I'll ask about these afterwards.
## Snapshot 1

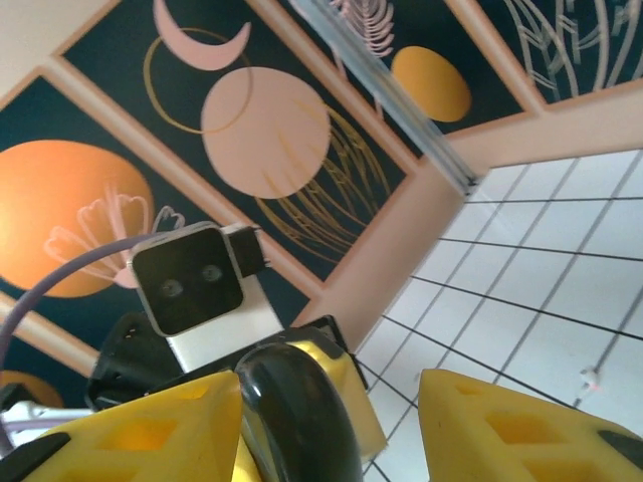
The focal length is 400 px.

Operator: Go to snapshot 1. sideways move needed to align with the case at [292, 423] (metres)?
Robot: left 0.008 m
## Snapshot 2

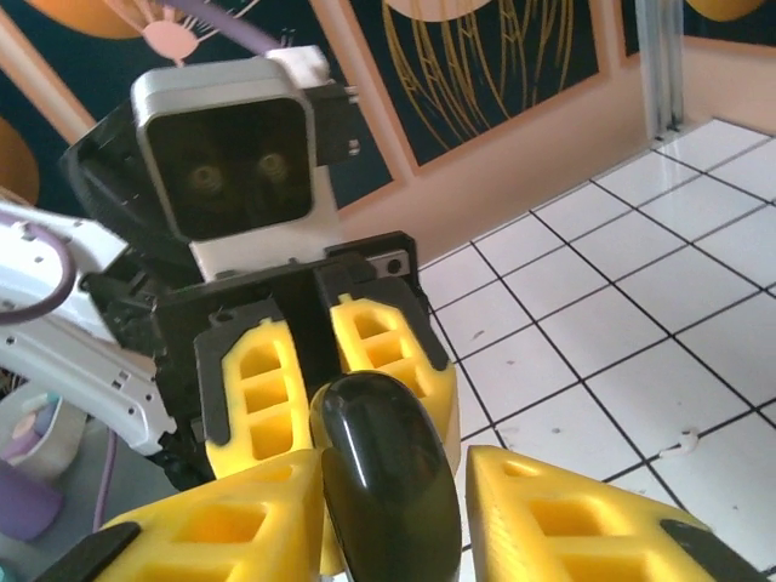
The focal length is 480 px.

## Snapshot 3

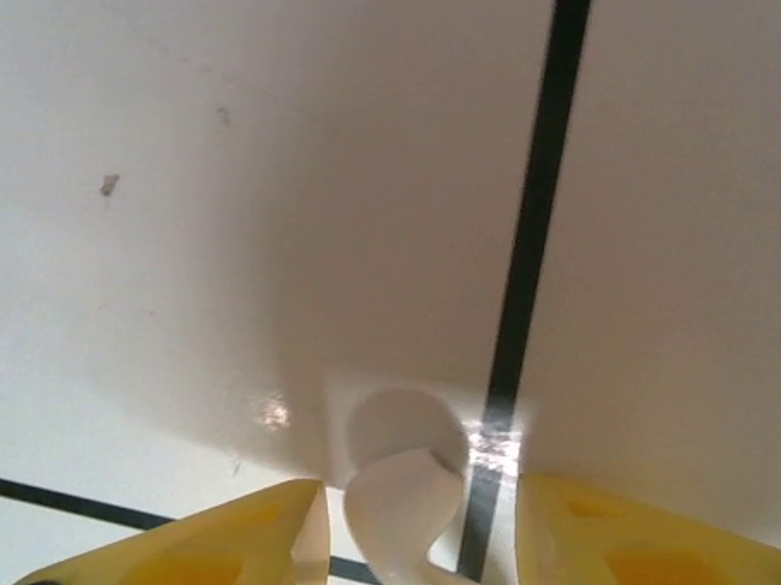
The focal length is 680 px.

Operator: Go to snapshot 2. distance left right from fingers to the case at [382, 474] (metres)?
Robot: left 0.003 m
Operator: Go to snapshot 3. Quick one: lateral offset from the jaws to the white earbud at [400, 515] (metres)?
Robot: left 0.003 m
